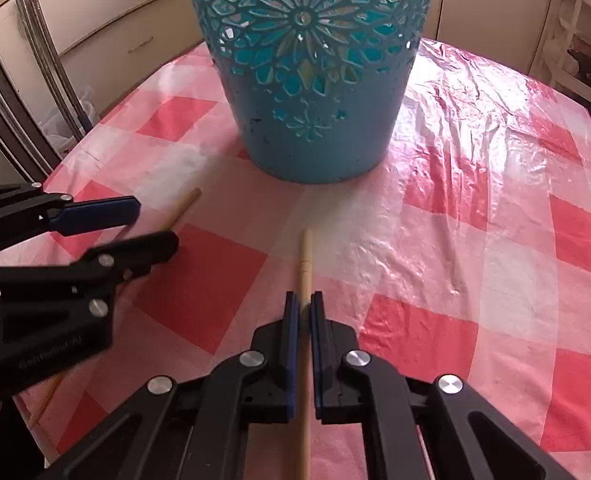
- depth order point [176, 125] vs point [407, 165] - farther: Point [176, 125].
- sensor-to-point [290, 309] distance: 4.3 inches.
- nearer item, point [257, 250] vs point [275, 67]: Point [275, 67].
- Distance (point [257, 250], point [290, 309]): 1.9 inches.
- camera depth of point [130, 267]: 4.5 inches.
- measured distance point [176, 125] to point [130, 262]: 5.7 inches.
